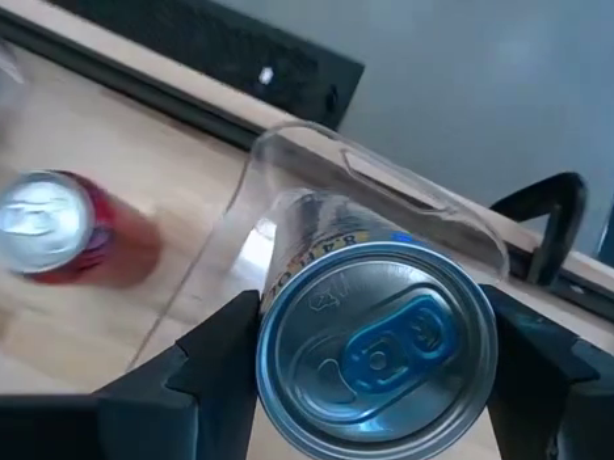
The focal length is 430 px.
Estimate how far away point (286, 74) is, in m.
0.637
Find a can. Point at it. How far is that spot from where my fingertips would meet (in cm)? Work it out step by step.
Where the fingertips would meet: at (354, 309), depth ≈ 10.9 cm
Can: at (72, 236), depth ≈ 22.0 cm
Forward = object depth − fingertip depth = 22.0 − 10.9 = 11.1 cm
Right of the fingertips ≈ -13.5 cm
Down from the fingertips ≈ -1.9 cm
Total distance = √(forward² + right² + down²) = √(11.1² + (-13.5)² + (-1.9)²) = 17.6 cm
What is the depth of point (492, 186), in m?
1.234
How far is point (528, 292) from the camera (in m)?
0.354
